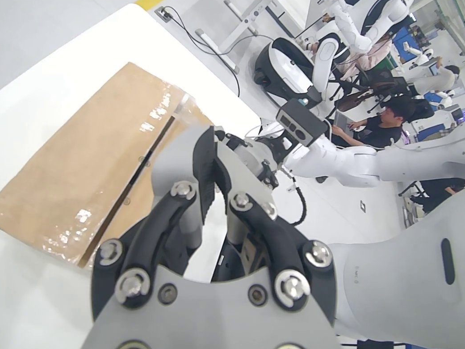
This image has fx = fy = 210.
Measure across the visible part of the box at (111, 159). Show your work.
True size ≈ 31.0 cm
Endpoints: (33, 246), (177, 88)
Size in pixels = √((177 - 33)² + (246 - 88)²) = 214 px
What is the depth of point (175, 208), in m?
0.08
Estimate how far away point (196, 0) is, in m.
1.95
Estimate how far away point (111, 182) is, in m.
0.30
